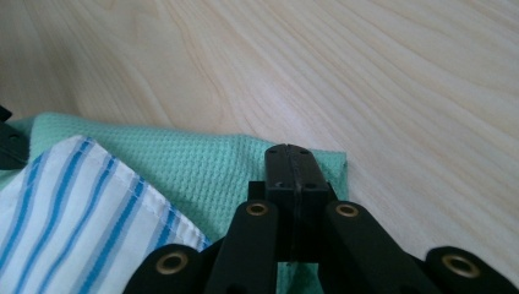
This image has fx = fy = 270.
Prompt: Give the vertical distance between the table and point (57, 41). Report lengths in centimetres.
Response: 0.0

